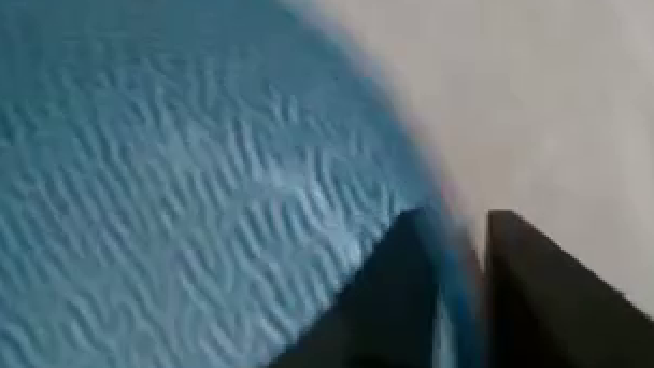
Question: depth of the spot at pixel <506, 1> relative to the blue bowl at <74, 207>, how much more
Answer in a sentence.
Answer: That's about 5.1cm.

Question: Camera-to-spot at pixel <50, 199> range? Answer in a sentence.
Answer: I'd say 13.9cm.

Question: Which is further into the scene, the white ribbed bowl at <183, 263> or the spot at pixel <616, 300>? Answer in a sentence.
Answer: I can't see the white ribbed bowl here.

